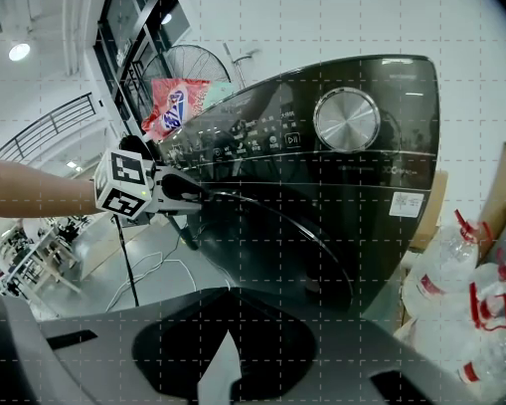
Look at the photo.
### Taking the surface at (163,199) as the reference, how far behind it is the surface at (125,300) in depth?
by 59.3 cm

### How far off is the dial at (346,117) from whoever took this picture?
Roughly 12.5 cm.

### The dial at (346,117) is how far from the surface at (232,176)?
Approximately 19.9 cm.

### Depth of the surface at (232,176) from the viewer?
I'd estimate 27.3 cm.

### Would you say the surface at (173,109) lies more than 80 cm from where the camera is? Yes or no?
no

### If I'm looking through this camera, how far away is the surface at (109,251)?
Around 150.2 cm.

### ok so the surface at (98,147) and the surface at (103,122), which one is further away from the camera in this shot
The surface at (98,147) is further.

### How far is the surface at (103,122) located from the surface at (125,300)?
I get 467.9 cm.

